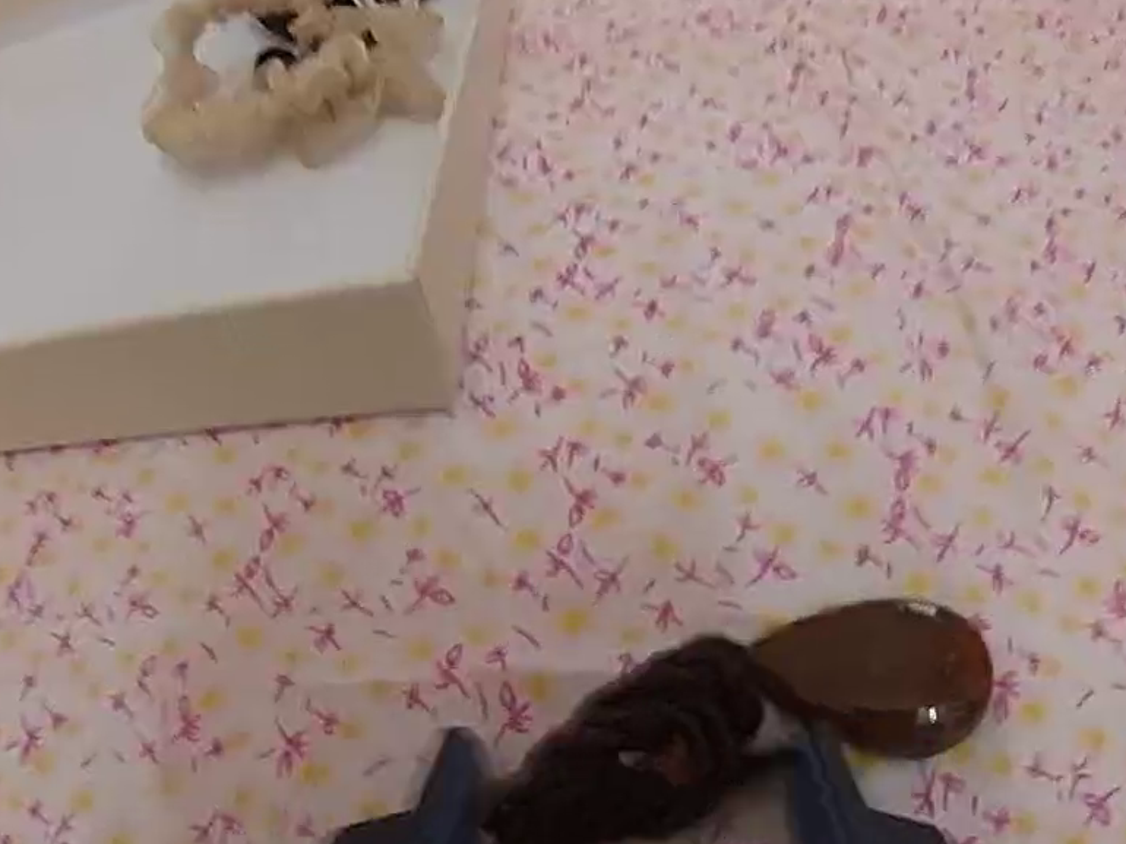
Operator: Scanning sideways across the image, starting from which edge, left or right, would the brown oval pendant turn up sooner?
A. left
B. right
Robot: B
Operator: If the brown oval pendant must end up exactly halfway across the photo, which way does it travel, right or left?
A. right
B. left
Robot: B
